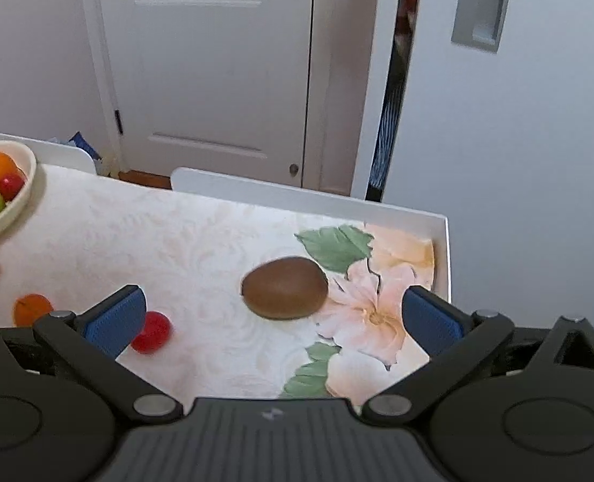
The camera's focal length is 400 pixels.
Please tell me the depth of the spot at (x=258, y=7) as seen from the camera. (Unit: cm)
103.1
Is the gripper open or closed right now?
It is open.
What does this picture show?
A gripper with two blue-padded fingers is held over a table with a floral surface, where a brown oval object, a small red ball-like item and an orange item lie, with part of a bowl of colourful items at the left and a white door behind.
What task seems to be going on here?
Apparently picking up fruit-like items from a table.
